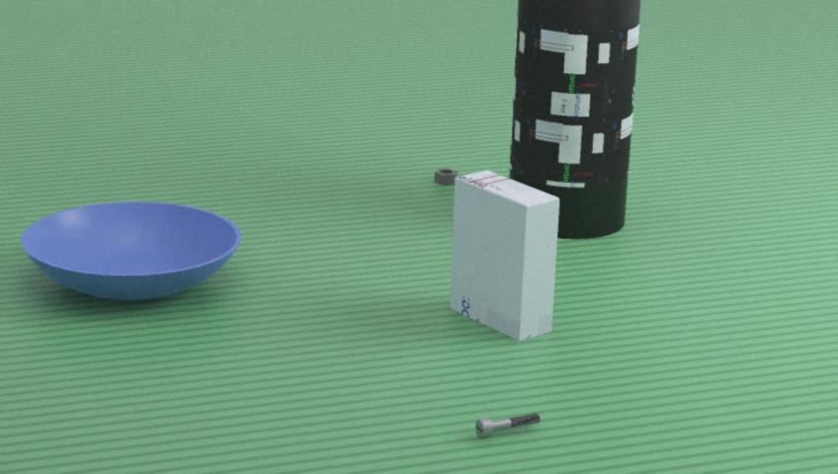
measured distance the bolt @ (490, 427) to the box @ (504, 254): 0.16 m
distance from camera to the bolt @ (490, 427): 1.10 m
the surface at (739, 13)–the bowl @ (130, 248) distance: 0.97 m
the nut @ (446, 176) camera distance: 1.53 m
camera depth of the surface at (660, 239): 1.43 m
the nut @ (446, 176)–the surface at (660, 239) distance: 0.19 m
